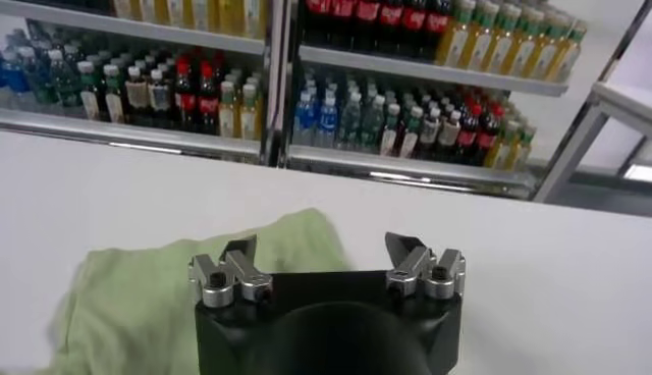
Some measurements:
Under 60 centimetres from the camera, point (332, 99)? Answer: Nope.
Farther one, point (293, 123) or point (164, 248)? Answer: Point (293, 123).
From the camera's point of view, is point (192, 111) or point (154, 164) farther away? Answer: Point (192, 111).
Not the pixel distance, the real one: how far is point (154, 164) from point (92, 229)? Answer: 7.8 centimetres.
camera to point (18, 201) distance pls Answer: 21.8 centimetres.
